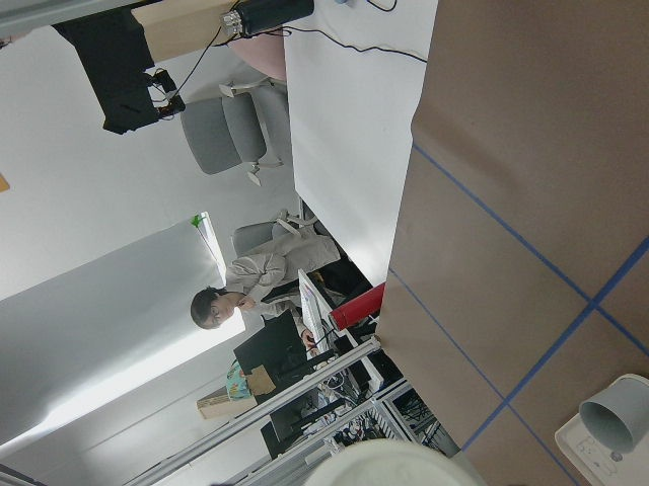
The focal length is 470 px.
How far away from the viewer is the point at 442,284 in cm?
98.9

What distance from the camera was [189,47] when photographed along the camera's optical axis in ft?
3.783

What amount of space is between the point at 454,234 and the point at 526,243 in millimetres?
170

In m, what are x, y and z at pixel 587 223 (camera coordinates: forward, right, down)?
(0.605, 0.338, -0.023)

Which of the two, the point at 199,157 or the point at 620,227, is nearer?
the point at 620,227

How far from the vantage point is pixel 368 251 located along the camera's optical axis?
1.516 meters

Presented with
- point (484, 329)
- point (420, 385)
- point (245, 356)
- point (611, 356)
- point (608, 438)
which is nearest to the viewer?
point (608, 438)

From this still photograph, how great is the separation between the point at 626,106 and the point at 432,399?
100.4 centimetres

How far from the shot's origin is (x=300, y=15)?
116.5 centimetres

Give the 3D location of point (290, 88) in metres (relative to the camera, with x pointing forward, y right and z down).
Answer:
(1.497, -0.112, -0.489)

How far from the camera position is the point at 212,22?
3.738ft

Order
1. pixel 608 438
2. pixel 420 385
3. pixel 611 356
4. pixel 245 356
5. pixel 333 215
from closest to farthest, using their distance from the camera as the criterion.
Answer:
pixel 608 438 < pixel 611 356 < pixel 420 385 < pixel 333 215 < pixel 245 356

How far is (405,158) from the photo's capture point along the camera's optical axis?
1.099 meters

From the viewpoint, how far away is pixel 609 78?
0.499 meters

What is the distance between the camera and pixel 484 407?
106.9cm

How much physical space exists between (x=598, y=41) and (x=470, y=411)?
906mm

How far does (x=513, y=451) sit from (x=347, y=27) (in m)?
1.025

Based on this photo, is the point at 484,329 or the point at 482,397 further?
the point at 482,397

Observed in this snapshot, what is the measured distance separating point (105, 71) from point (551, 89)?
0.954 m

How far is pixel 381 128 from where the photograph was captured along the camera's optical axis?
44.49 inches

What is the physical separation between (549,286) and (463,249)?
0.601 ft

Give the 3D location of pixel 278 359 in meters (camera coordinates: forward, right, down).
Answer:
(2.278, -0.230, 0.577)

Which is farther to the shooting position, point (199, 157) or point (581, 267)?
point (199, 157)
